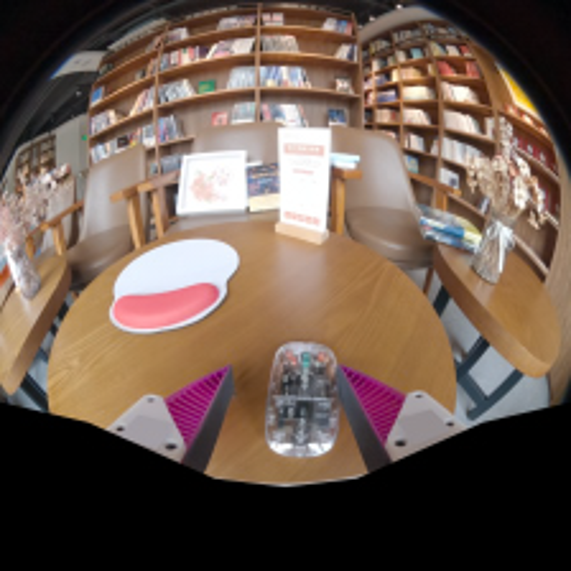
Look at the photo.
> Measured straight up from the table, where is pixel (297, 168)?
138 mm
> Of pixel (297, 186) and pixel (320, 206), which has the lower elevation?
pixel (320, 206)
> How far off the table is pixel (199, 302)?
16 mm
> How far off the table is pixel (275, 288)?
0 mm
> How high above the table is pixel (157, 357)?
0 mm
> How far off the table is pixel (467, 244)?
17 mm
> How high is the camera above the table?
198 mm
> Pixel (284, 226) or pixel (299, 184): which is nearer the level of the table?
pixel (284, 226)
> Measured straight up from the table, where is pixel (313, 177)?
125 mm
